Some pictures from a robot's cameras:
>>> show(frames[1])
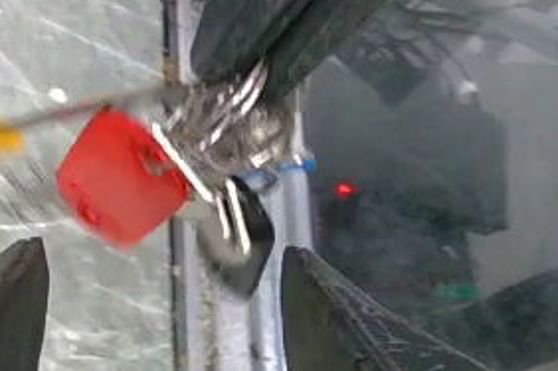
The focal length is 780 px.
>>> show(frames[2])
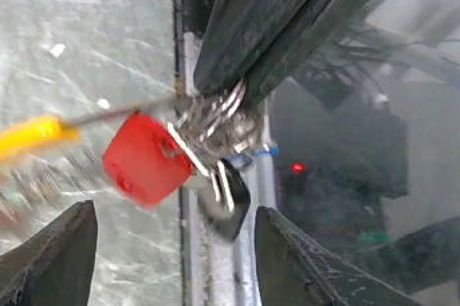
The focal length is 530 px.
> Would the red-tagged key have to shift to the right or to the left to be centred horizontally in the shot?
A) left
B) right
B
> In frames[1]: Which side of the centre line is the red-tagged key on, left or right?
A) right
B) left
B
